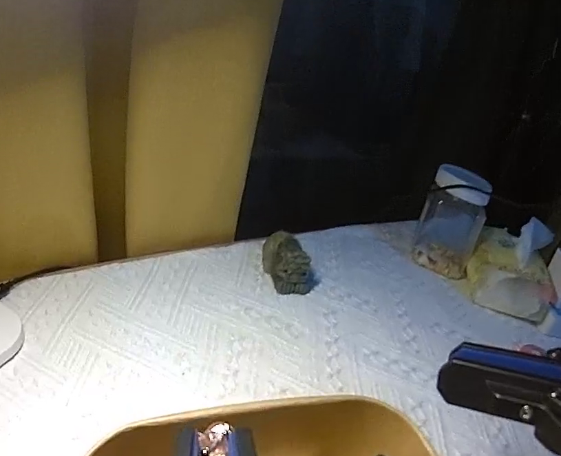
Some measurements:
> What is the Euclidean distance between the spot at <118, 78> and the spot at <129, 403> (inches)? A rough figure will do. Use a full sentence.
distance from the spot at <118, 78> to the spot at <129, 403> is roughly 9 in
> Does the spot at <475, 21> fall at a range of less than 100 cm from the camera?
Yep
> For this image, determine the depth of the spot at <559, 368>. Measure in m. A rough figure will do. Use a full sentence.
The depth of the spot at <559, 368> is 0.14 m.
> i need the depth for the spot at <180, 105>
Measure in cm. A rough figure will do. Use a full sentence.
The spot at <180, 105> lies at roughly 31 cm from the camera.
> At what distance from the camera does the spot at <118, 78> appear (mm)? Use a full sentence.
The spot at <118, 78> has a depth from the camera of 296 mm.
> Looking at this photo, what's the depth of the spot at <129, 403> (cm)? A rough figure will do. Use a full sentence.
From the viewpoint of this photo, the spot at <129, 403> is 22 cm away.
